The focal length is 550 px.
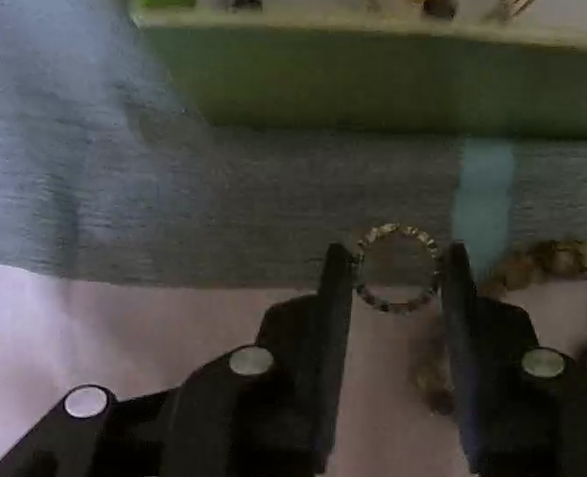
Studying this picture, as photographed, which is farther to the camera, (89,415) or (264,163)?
(264,163)

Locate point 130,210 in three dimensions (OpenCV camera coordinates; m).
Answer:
(-0.050, -0.007, 0.162)

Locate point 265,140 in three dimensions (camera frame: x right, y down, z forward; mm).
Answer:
(-8, -29, 159)

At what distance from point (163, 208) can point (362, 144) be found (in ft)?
0.205

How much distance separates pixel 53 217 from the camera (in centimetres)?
16.4

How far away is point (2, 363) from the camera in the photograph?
0.531 ft

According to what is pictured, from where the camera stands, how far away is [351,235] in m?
0.156

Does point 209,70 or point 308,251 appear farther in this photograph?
point 308,251

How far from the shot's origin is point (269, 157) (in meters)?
0.159

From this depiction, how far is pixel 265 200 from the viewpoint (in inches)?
6.26

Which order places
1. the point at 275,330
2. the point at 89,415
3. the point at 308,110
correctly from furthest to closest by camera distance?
the point at 308,110, the point at 275,330, the point at 89,415

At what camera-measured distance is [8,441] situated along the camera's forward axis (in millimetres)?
159

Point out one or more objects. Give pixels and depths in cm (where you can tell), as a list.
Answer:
- brown bead bracelet [571,268]
- small studded ring [396,279]
- green box [509,101]: 12.0 cm
- bedspread [41,56]: 16.9 cm

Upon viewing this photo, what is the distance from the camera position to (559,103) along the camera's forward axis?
11.9 centimetres

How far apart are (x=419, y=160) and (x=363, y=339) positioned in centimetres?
5.5

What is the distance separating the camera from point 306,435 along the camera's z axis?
77 mm

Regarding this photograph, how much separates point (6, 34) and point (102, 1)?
1.63 inches

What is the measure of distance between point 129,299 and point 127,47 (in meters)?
0.080
